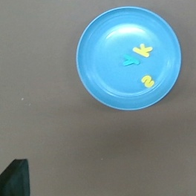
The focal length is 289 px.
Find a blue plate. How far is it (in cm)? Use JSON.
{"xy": [109, 76], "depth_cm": 56.3}
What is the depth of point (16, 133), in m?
0.584
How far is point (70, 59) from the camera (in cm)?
57.0
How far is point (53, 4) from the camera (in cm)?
56.1
